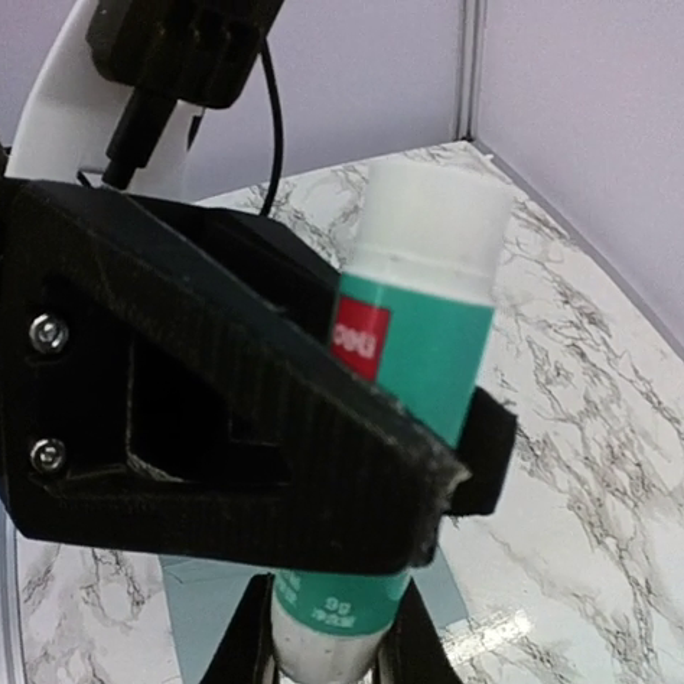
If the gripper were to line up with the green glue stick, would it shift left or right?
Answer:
right
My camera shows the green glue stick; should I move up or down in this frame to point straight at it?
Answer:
up
